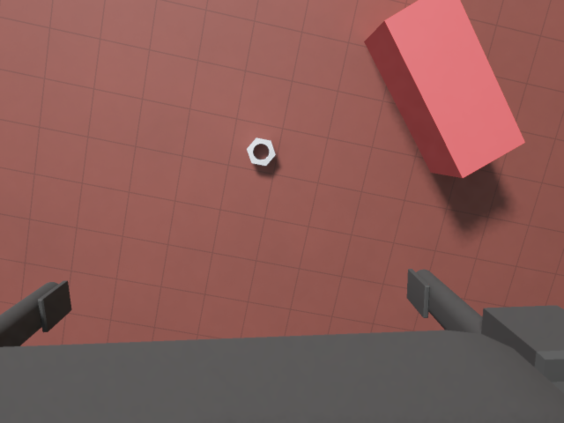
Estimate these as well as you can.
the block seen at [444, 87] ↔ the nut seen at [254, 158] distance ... 12 centimetres
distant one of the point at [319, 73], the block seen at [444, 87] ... the point at [319, 73]
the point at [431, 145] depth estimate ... 24 centimetres
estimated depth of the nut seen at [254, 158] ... 25 centimetres
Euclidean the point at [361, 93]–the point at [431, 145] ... 6 centimetres
